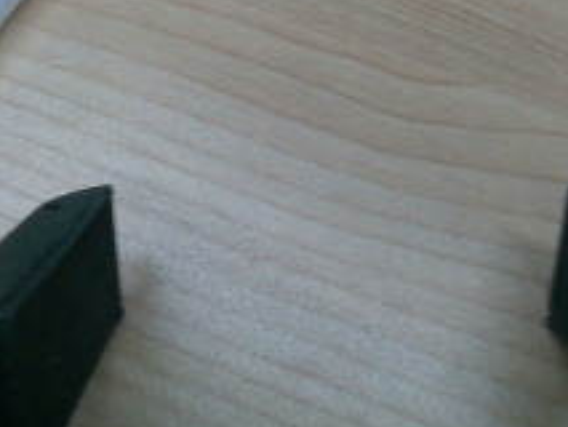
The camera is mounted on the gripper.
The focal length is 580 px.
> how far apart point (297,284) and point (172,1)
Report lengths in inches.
2.8 inches
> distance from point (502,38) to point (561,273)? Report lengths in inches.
2.5 inches
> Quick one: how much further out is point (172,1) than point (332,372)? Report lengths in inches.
1.2 inches
